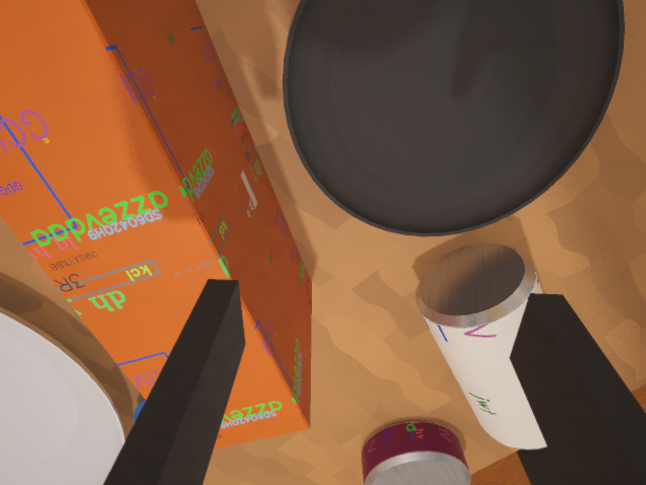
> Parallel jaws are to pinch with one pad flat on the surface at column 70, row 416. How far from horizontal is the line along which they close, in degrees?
90
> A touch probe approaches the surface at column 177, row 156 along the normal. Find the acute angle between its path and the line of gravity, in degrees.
90
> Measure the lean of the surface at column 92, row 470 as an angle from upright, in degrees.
64
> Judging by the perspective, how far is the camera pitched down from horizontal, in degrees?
60
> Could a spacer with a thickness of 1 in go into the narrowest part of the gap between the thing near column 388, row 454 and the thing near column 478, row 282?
yes
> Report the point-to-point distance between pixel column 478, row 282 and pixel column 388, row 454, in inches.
7
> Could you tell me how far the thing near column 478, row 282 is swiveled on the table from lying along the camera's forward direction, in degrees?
27
